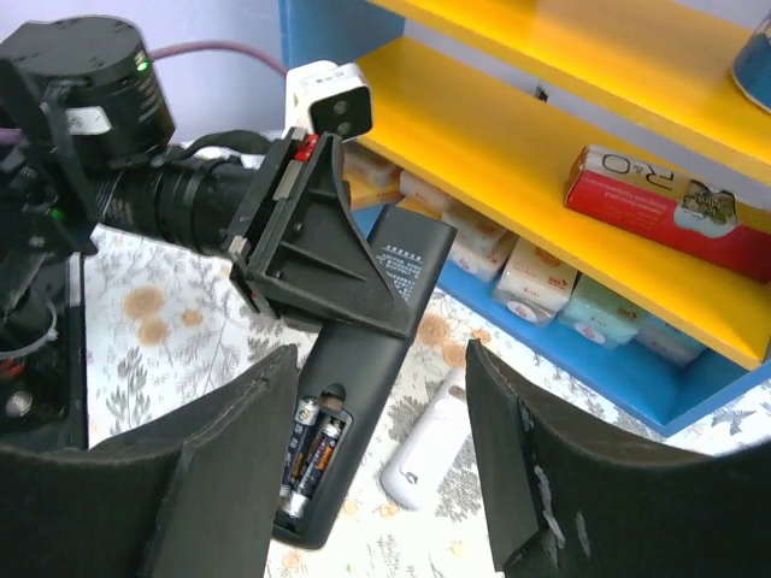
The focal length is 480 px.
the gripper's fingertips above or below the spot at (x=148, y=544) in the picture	above
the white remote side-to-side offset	right 24 millimetres
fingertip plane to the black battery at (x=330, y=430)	11 millimetres
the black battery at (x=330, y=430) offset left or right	left 24 millimetres
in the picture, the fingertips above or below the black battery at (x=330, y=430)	above
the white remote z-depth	394 millimetres
